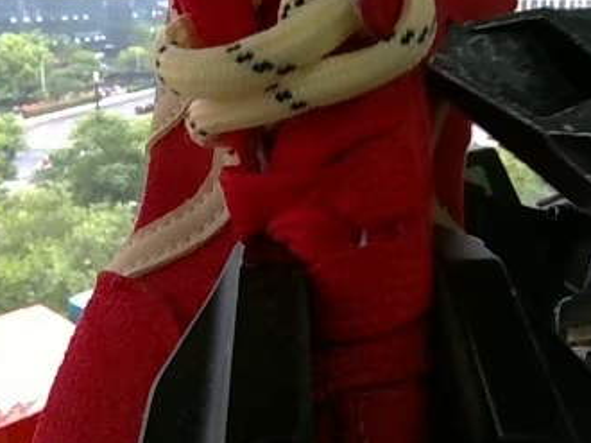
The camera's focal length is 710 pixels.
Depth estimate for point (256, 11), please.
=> Its depth is about 8.5 cm.
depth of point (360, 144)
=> That's 8.1 cm.
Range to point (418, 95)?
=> Estimated at 8.1 cm.
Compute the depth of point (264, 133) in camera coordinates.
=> I'd estimate 8.7 cm.
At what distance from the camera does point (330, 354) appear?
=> Approximately 7.5 cm.
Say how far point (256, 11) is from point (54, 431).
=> ~6.0 cm
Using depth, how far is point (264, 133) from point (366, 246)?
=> Looks like 2.0 cm.
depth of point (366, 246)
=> Somewhere near 7.9 cm.
